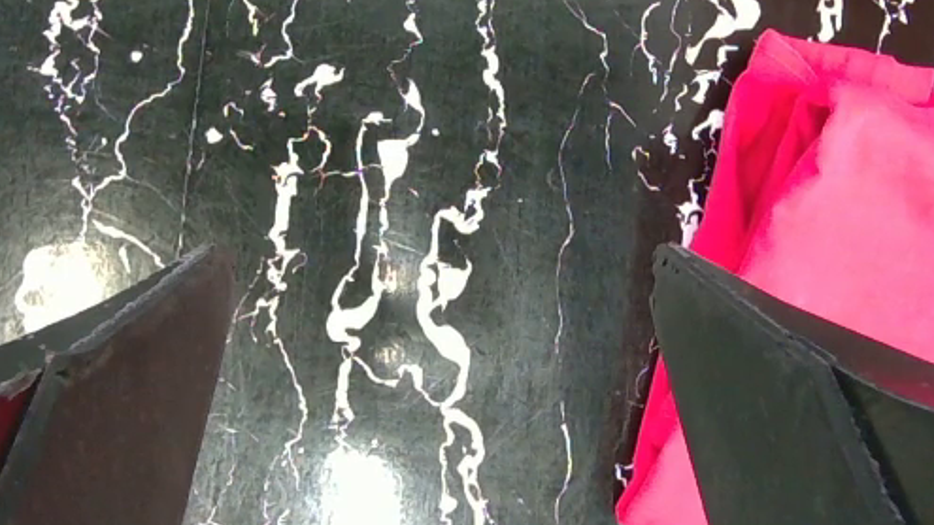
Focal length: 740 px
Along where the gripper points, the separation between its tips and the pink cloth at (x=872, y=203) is 9.1 cm.
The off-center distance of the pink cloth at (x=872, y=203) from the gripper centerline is 16.8 cm right.
